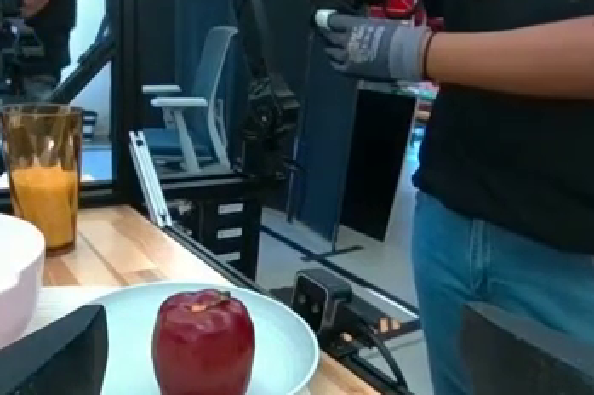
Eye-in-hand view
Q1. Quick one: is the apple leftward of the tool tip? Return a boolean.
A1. true

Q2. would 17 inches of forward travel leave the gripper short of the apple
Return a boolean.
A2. false

